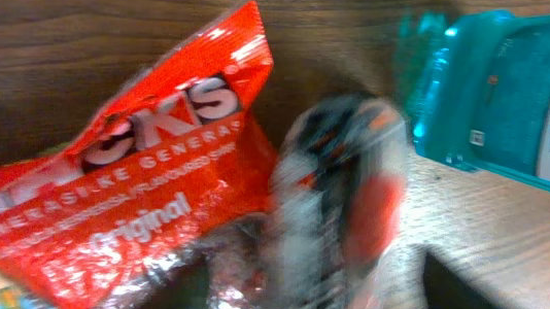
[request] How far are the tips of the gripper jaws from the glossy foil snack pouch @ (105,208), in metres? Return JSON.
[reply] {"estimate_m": 0.067}
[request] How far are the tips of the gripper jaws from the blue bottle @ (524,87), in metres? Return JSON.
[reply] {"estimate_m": 0.103}
